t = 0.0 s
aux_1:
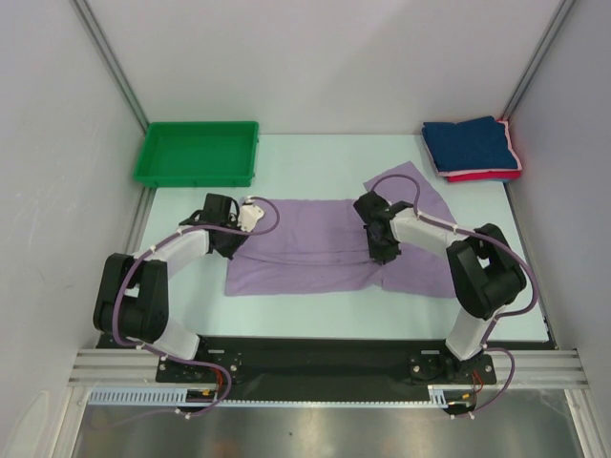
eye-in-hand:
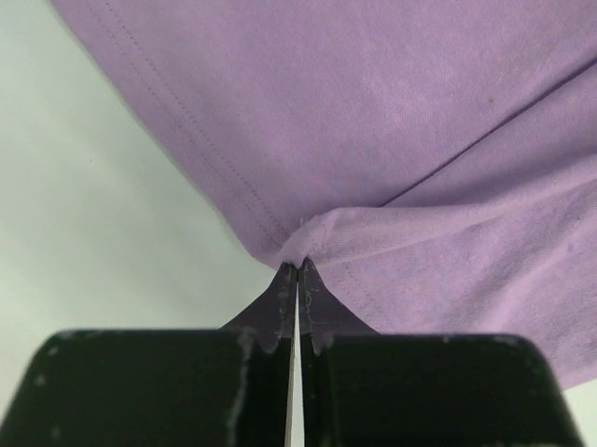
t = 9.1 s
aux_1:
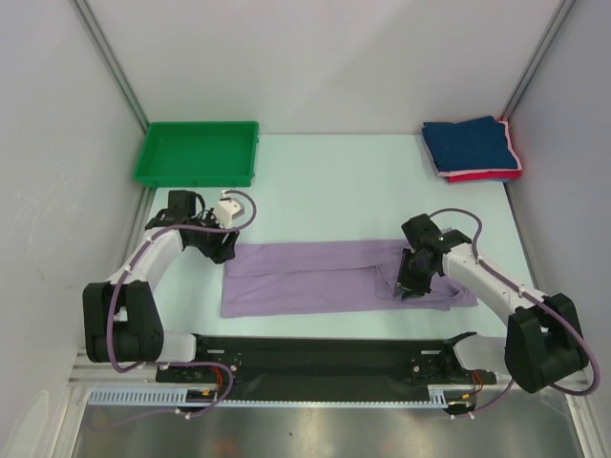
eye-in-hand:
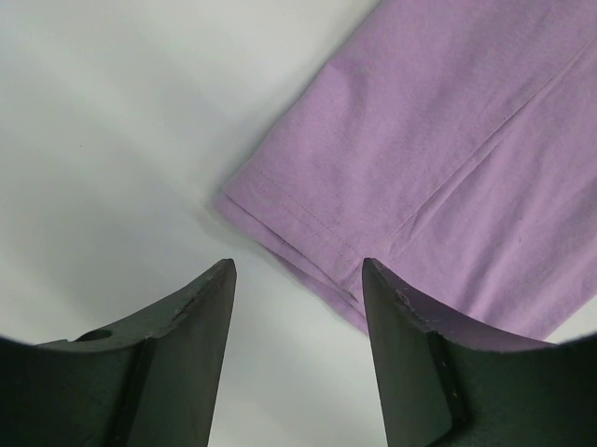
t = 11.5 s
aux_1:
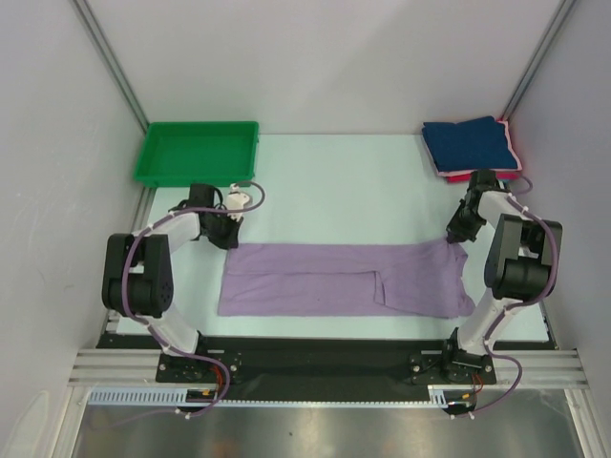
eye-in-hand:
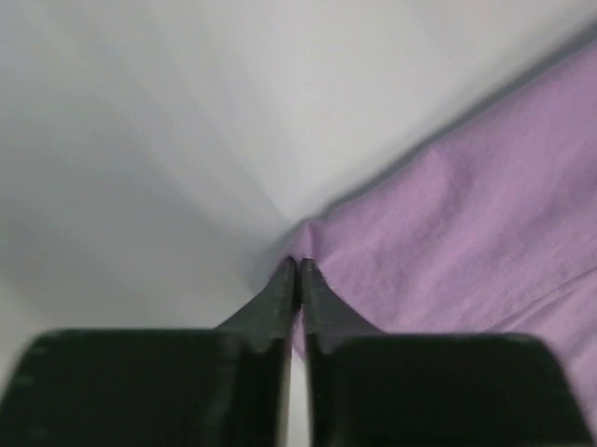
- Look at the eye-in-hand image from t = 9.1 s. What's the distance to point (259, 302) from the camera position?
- 8.7 inches
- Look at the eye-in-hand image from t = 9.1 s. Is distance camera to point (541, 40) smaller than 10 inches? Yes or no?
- Yes
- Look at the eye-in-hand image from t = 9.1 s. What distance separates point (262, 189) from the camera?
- 7.7 inches
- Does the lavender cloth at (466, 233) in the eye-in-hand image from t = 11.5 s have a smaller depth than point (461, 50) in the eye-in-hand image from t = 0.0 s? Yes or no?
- No
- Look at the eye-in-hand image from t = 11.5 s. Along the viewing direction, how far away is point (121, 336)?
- 1.4 inches
